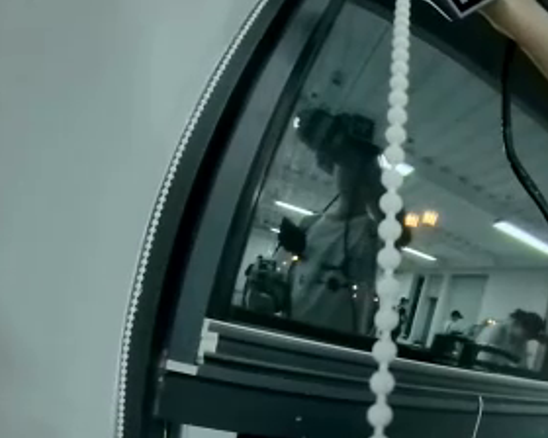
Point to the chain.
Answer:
(390,257)

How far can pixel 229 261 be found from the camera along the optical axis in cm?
31.4

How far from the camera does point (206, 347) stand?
0.932 feet

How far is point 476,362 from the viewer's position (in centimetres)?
30.3

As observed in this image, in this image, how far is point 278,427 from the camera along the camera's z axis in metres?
0.27

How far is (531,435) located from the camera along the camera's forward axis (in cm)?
25.8

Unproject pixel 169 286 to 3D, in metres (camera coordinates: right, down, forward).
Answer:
(-0.103, 0.061, 0.294)

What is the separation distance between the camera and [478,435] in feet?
0.85

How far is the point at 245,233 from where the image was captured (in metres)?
0.32

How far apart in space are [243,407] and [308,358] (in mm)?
85

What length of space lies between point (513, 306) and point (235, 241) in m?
0.40

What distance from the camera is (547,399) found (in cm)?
27.2

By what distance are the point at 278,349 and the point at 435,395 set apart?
204 mm

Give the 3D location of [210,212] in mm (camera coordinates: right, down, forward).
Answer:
(-62, -7, 309)
